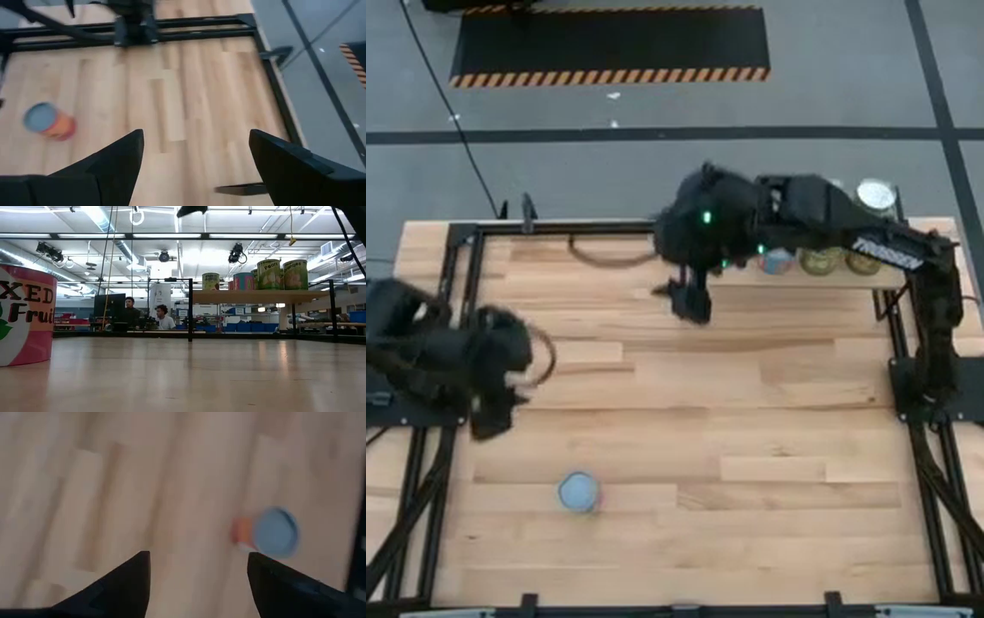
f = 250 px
Checking alignment with the can seen at (269,530): does the arm go left or right?
=> right
What's the forward offset of the can seen at (269,530) from the fingertips along the tool axis, in mm?
=> 193 mm
